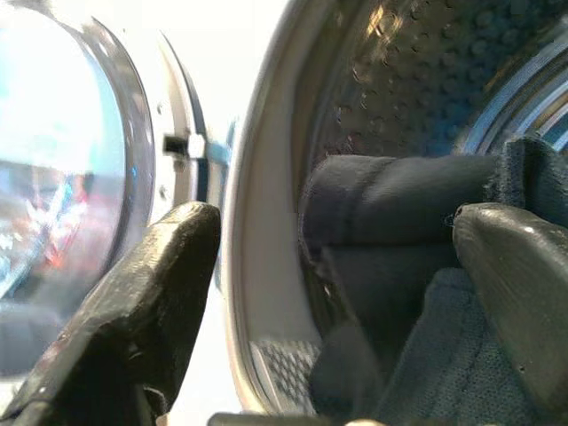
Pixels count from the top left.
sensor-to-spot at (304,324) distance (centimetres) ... 32.6
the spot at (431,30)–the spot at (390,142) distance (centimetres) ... 13.8
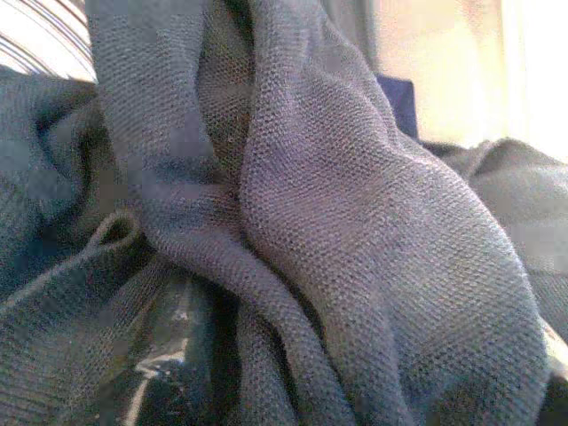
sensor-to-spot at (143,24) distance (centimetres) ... 7.1
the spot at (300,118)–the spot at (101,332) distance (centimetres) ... 6.0
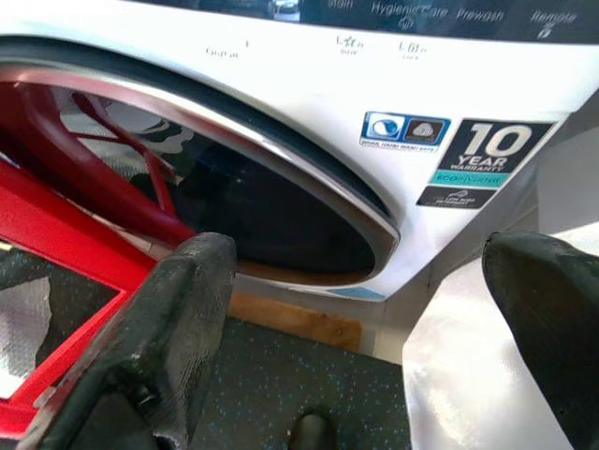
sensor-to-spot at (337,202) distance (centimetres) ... 23.5
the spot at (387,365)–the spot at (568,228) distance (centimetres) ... 50.6
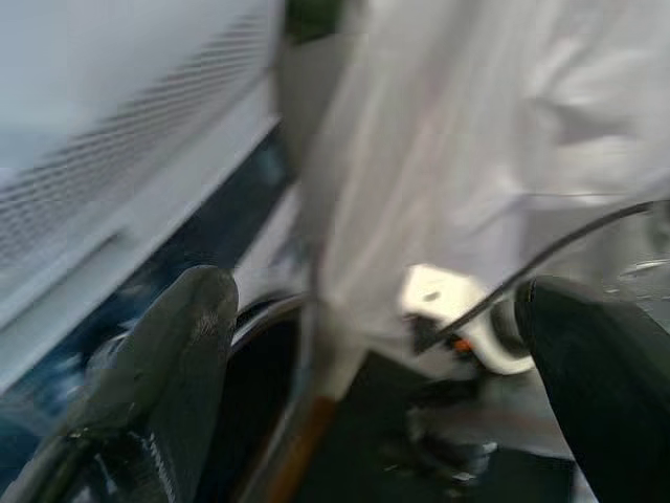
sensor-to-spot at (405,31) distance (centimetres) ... 38.2
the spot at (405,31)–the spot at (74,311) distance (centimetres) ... 35.6
